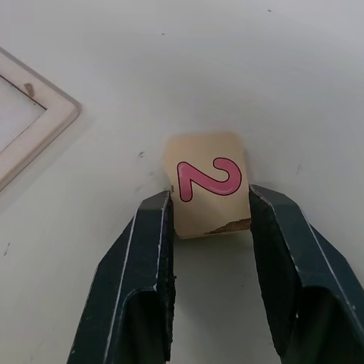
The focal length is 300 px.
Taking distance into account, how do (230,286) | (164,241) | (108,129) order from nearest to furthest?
(164,241)
(230,286)
(108,129)

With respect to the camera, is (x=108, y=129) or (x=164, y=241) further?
(x=108, y=129)

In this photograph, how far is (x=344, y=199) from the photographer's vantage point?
0.10 meters

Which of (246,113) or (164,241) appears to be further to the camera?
(246,113)

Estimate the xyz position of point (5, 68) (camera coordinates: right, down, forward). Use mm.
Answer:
(-75, -48, 125)

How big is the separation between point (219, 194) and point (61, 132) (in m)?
0.07

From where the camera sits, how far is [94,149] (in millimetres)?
112

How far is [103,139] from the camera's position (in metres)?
0.11

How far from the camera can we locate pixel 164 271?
0.06 metres

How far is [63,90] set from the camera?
0.403 ft

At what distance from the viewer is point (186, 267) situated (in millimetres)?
95

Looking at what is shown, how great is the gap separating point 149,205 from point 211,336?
1.60 inches

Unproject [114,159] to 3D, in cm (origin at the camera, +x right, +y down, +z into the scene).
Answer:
(-2.5, -0.8, 11.1)

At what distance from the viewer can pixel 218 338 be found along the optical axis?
0.08 meters

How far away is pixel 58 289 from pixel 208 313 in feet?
0.15

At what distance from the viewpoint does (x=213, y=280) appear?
0.09 meters

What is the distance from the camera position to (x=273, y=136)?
4.49 inches

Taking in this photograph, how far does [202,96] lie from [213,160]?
1.34 inches

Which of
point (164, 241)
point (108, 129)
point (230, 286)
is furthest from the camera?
point (108, 129)

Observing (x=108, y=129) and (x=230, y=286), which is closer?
(x=230, y=286)

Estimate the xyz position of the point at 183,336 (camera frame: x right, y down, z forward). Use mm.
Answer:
(0, 44, 84)

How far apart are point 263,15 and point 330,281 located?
0.418ft

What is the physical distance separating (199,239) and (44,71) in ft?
0.32
